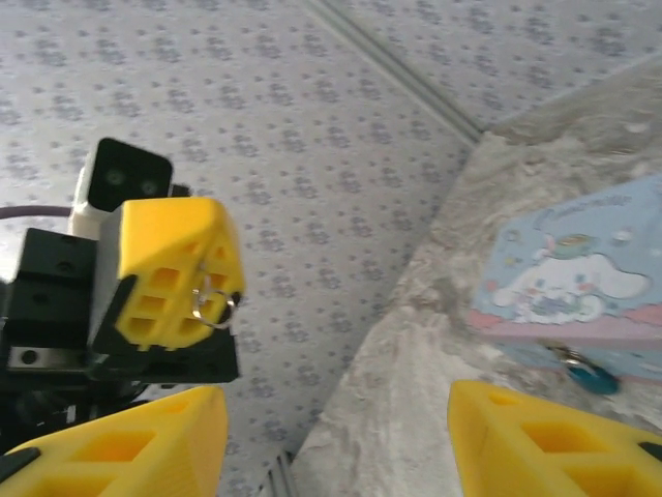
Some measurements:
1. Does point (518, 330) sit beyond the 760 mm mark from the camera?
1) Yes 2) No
2) No
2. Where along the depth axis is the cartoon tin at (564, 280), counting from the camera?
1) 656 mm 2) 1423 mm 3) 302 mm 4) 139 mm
3) 302 mm
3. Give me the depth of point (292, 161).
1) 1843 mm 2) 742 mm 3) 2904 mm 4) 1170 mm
2) 742 mm
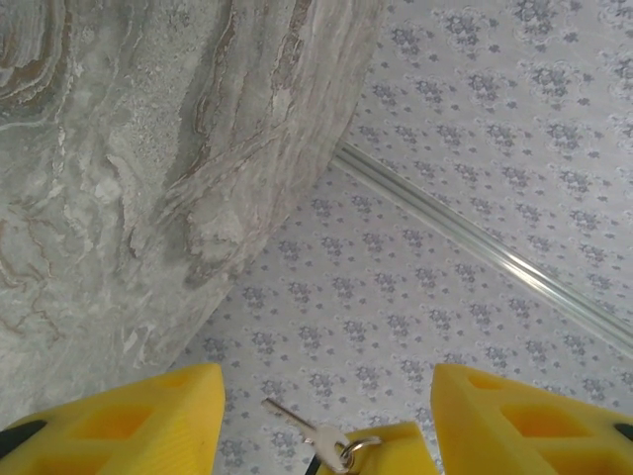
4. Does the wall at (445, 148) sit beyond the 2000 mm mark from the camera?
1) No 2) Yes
1) No
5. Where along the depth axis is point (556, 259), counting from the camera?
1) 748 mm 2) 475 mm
1) 748 mm
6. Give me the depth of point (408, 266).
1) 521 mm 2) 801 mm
2) 801 mm
